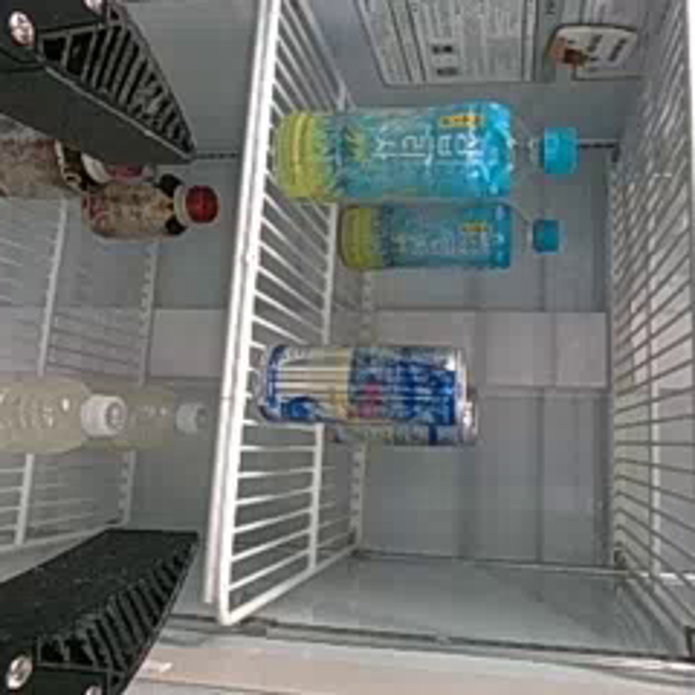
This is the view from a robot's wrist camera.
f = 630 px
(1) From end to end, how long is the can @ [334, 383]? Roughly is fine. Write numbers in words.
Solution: One hundred thirty-two millimetres
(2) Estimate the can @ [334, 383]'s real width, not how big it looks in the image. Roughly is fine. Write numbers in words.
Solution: Forty-eight millimetres
